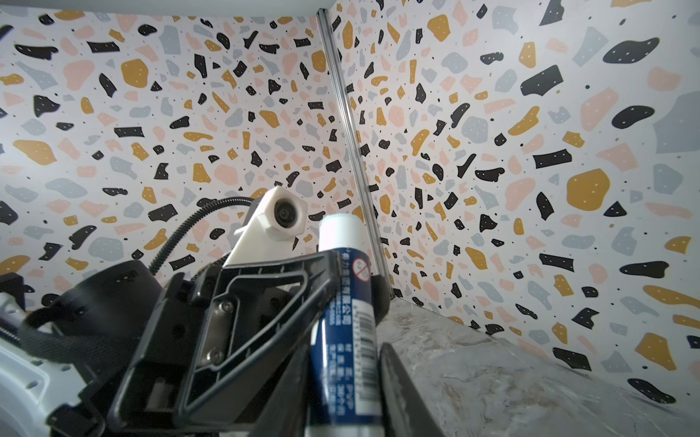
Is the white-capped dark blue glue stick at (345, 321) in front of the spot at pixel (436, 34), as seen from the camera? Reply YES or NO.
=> YES
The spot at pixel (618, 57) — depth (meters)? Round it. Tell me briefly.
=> 0.35 m or so.
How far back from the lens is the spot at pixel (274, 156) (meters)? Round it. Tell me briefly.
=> Around 0.76 m.
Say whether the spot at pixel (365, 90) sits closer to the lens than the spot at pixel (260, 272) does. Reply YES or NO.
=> NO
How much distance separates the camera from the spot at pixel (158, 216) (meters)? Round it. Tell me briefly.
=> Maybe 0.61 m.
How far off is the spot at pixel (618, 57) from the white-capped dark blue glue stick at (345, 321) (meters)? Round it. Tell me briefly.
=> 0.53 m
